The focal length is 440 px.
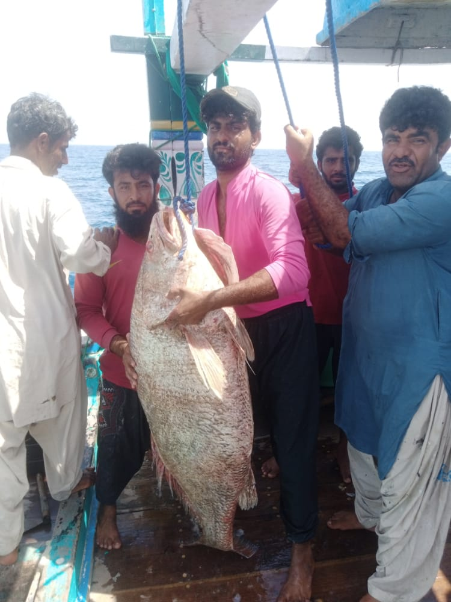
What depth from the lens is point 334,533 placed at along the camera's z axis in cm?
287

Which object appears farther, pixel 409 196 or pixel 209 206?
pixel 209 206

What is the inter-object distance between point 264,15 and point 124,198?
1.37m

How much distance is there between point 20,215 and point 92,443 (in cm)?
211

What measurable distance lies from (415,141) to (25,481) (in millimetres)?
2836

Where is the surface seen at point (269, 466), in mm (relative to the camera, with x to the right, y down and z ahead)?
(343, 1300, 3484)

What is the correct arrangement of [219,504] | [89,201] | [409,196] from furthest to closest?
[89,201]
[219,504]
[409,196]

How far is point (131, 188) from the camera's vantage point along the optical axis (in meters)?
2.87

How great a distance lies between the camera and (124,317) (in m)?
2.84

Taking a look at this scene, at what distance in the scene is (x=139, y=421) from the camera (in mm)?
2895

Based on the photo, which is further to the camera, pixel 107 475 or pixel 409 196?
pixel 107 475

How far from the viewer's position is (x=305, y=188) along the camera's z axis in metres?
2.26

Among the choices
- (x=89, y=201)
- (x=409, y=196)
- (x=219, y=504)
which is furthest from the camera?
(x=89, y=201)

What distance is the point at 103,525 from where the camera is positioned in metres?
2.88

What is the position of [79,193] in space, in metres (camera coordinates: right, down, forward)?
(-10.60, -7.80, 32.16)

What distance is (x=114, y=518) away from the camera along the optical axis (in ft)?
9.52

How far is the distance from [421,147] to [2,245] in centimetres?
222

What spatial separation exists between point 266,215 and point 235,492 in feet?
4.90

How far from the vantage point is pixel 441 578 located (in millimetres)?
2514

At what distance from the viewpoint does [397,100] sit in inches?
84.3

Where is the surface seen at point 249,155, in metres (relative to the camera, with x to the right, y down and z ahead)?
(0.14, -0.81, 2.47)

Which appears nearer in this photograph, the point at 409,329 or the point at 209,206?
the point at 409,329

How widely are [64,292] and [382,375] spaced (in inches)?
73.8
